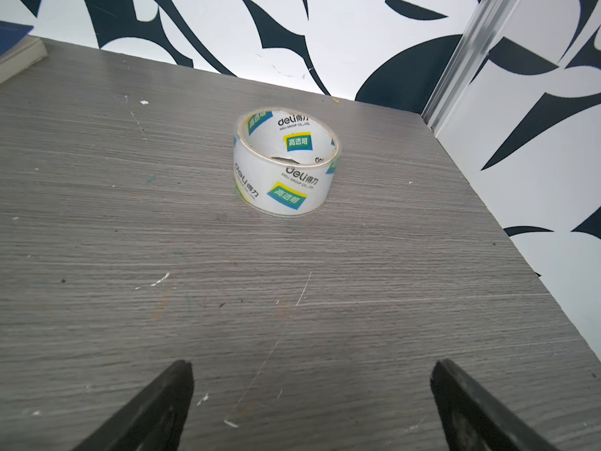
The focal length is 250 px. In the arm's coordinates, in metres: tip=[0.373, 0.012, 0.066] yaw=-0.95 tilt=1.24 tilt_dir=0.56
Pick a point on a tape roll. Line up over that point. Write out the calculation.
Tape roll: at (287, 149)
Spot straight below the gripper: (291, 407)
Gap right in the image ~ -0.019 m
Gap up in the image ~ 0.209 m
Image right, in the arm's axes = (cos(yaw), sin(yaw)) = (cos(-0.95), sin(-0.95)) = (0.582, -0.813)
Image up, in the arm's axes = (-sin(yaw), cos(yaw)) = (0.813, 0.582)
Move = gap right * image right + gap up * image up = -0.019 * (0.582, -0.813) + 0.209 * (0.813, 0.582) = (0.159, 0.137) m
Target = tip + move = (0.373, 0.012) + (0.159, 0.137) = (0.532, 0.149) m
Length of the move = sqrt(0.159**2 + 0.137**2) = 0.210 m
Lined up already (within 0.02 m)? 0.210 >= 0.02, so no
